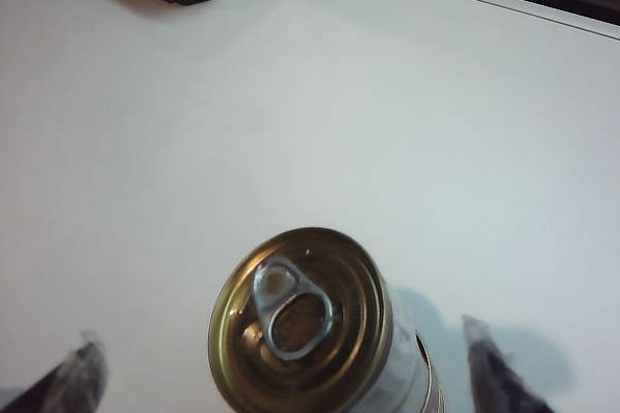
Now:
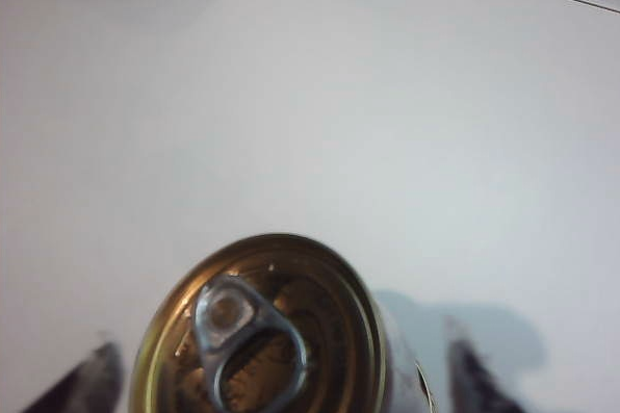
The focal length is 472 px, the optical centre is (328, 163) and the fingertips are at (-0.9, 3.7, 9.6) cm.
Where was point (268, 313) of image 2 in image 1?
[305, 283]
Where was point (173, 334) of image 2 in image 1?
[237, 298]
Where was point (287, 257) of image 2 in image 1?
[319, 245]
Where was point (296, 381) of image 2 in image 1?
[326, 327]
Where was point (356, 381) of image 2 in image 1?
[366, 327]
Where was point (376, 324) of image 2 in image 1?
[381, 288]
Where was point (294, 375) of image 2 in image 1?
[324, 323]
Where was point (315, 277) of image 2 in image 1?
[339, 258]
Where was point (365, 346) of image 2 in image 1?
[374, 304]
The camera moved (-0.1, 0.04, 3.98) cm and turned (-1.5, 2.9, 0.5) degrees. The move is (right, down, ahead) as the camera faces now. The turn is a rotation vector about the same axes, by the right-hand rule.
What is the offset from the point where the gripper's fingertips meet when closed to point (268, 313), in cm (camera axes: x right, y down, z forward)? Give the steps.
Match in image 1: (305, 283)
Lens distortion: small
Without the rotation = (305, 283) rotated by (1.5, -2.9, -0.5) degrees = (282, 271)
Shift in y = 271 - 313 = -42 px
Pixels from centre = 271 - 163 = 108 px
Depth = (focal length * move down - pixels from centre * move ahead) / shift = (472 * 0.04 - 108 * 3.98) / (-42) = (18.88 - 429.84) / (-42) = -410.96 / (-42) = 9.8 cm
Right of the camera = (x - centre x) * depth / focal length = (268 - 328) * 9.8 / 472 = -1.2 cm
Down from the camera = (y - centre y) * depth / focal length = (313 - 163) * 9.8 / 472 = 3.1 cm
From the fingertips = (right, down, depth) - fingertips = (-1.2, 3.1, 9.8) - (-0.9, 3.7, 9.6) = (-0.3, -0.6, 0.2) cm
Between the fingers? maybe
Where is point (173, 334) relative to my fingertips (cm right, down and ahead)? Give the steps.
Match in image 1: (237, 298)
Lens distortion: small
Without the rotation = (237, 298) rotated by (1.5, -2.9, -0.5) degrees = (214, 287)
Shift in y = 287 - 334 = -47 px
Pixels from centre = 287 - 163 = 124 px
Depth = (focal length * move down - pixels from centre * move ahead) / shift = (472 * 0.04 - 124 * 3.98) / (-47) = (18.88 - 493.52) / (-47) = -474.64 / (-47) = 10.1 cm
Right of the camera = (x - centre x) * depth / focal length = (173 - 328) * 10.1 / 472 = -3.3 cm
Down from the camera = (y - centre y) * depth / focal length = (334 - 163) * 10.1 / 472 = 3.7 cm
From the fingertips = (right, down, depth) - fingertips = (-3.3, 3.7, 10.1) - (-0.9, 3.7, 9.6) = (-2.4, 0.0, 0.5) cm
Between the fingers? maybe
